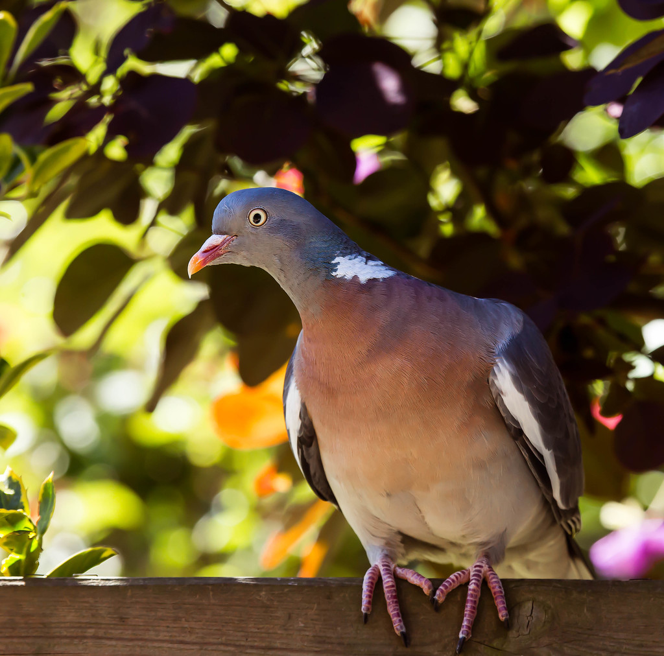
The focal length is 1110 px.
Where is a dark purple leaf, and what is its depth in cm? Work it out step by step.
Pixel: (181, 347)
Endpoints: (146, 410), (208, 301)
Span in pixels = √((208 − 146)² + (410 − 301)²) = 125 px
True span ≈ 6.5 cm
Depth = focal length × true span / span in pixels = 1110 × 6.5 / 125 = 57.7 cm
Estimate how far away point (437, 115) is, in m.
0.58
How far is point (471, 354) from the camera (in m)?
0.47
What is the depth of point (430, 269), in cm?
59.0
